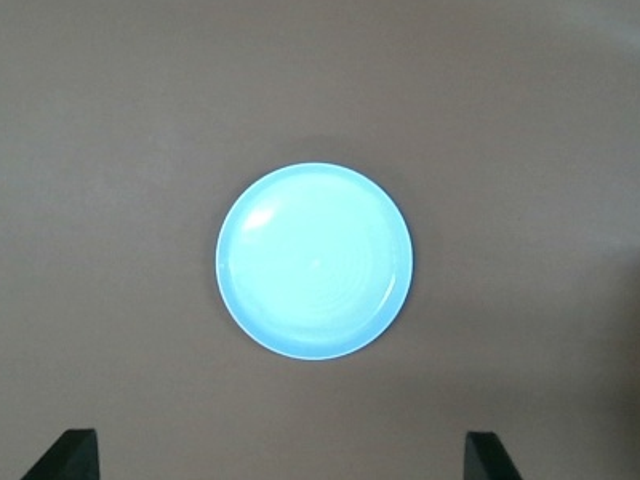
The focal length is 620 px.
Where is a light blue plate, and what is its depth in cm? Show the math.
Location: (312, 250)
Endpoints: (216, 261), (412, 261)
Apparent size = 412 - 216 = 196 px
True size: about 18.6 cm
Depth = focal length * true size / apparent size = 620 * 18.6 / 196 = 58.8 cm
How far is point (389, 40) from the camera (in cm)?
61.1
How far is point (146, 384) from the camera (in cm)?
59.9
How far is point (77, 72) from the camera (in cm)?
60.7
